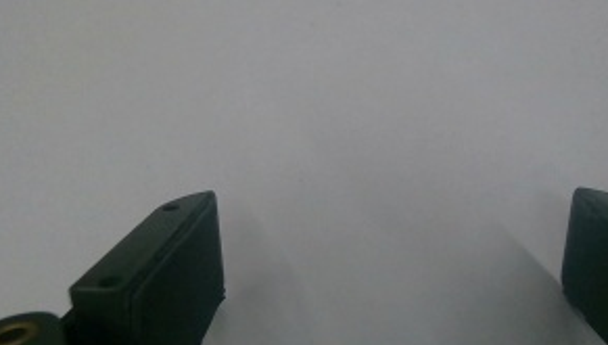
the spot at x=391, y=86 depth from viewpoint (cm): 13.9
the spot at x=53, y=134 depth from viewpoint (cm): 14.2
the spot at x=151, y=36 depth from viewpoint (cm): 16.0
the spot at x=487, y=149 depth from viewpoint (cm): 12.4
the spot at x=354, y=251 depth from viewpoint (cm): 11.3
